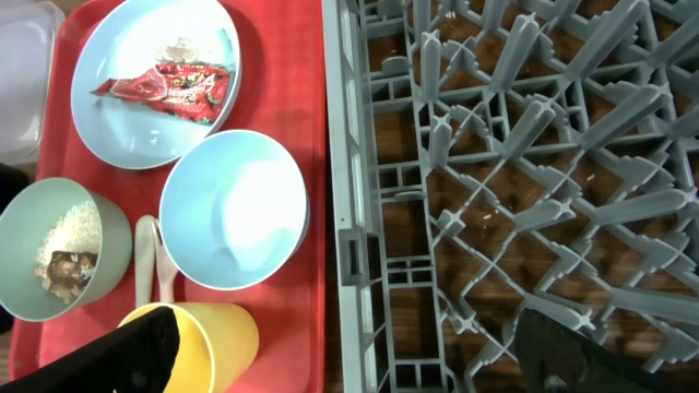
**Question:** To turn away from the pale green bowl near [42, 203], should the wrist camera pan left or right?
A) right
B) left
**Answer:** A) right

**Question:** After spinning the image half a turn, is the grey pegged plastic rack near [653, 74] on the left-hand side?
A) yes
B) no
**Answer:** A) yes

**Question:** To centre the yellow cup in the frame, would a left or right pan of the camera help?
A) left
B) right
**Answer:** A) left

**Question:** If the left and right halves of the photo were swapped, would the part of the grey pegged plastic rack near [653, 74] end up in the right half?
A) no
B) yes
**Answer:** A) no

